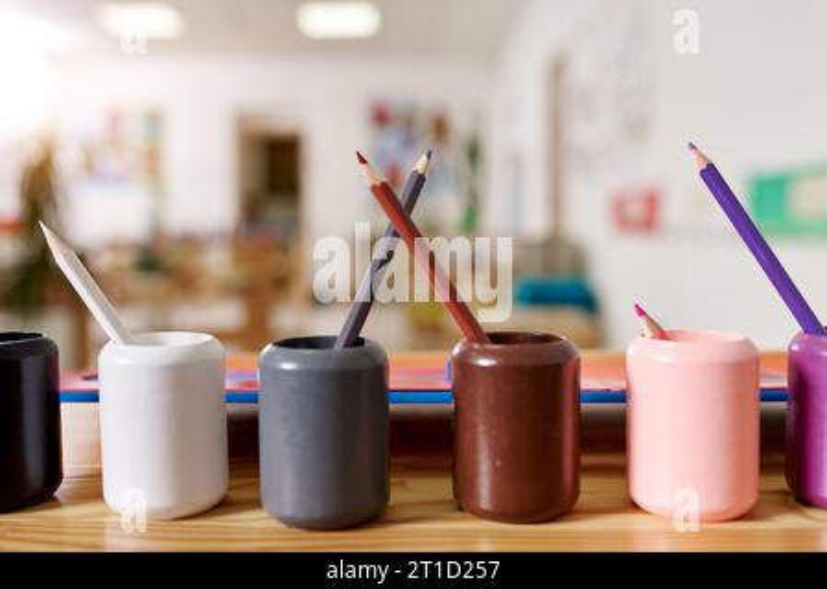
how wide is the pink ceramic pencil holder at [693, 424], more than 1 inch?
Yes.
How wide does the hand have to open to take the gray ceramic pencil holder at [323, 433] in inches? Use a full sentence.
The physical width of the gray ceramic pencil holder at [323, 433] comes out to 2.2 inches.
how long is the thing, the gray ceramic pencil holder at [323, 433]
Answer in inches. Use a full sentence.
End to end, the gray ceramic pencil holder at [323, 433] spans about 3.3 inches.
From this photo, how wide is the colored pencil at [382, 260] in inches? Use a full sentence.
The colored pencil at [382, 260] is roughly 0.3 inches across.
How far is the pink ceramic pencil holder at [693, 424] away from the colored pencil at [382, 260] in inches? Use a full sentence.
In the real scene, the pink ceramic pencil holder at [693, 424] and the colored pencil at [382, 260] are separated by 6.2 inches, point to point.
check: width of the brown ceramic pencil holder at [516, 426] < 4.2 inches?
Yes.
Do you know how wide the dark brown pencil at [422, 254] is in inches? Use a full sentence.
The dark brown pencil at [422, 254] measures 0.3 inches across.
